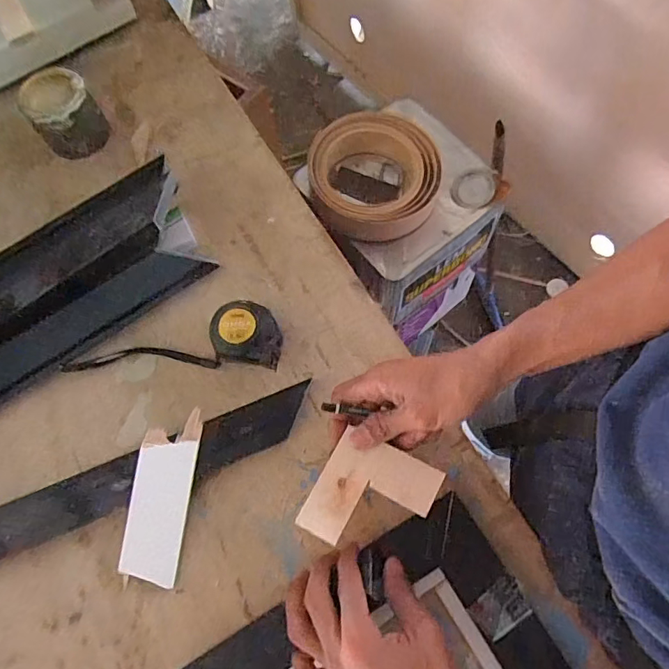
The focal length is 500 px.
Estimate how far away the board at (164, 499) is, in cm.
44.2
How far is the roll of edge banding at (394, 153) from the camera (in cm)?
69.9
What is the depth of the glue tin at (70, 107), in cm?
56.1
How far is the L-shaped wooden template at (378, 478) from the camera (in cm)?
40.2
